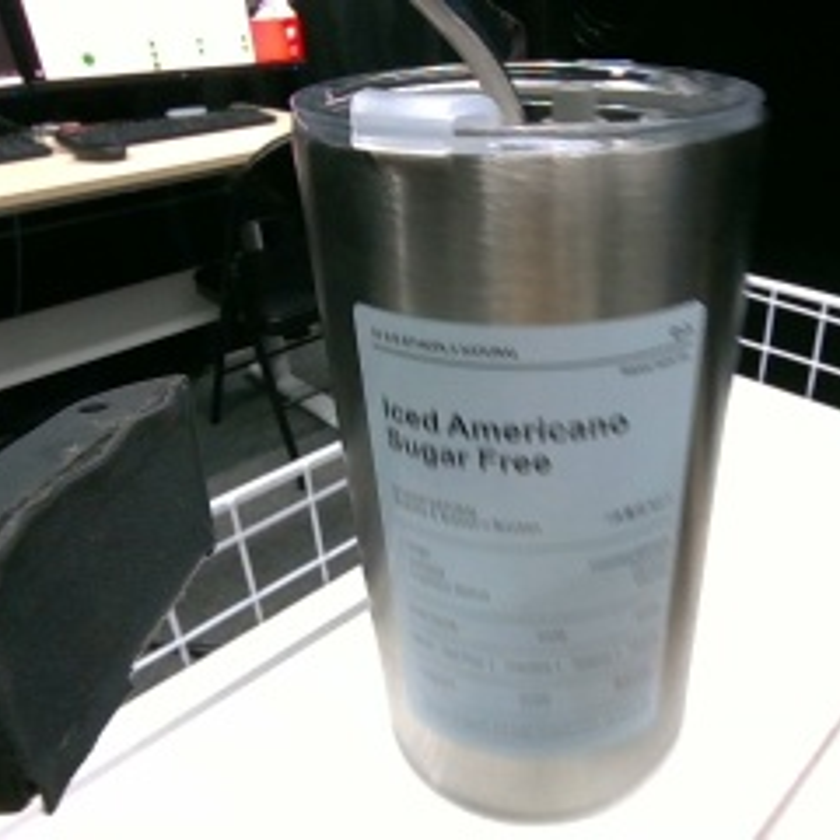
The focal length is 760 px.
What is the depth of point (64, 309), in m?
1.781
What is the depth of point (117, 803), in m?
0.195
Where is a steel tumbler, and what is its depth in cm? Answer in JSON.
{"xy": [530, 243], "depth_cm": 11.2}
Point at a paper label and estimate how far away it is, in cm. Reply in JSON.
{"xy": [530, 418], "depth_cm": 12.7}
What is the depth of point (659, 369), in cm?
12.8
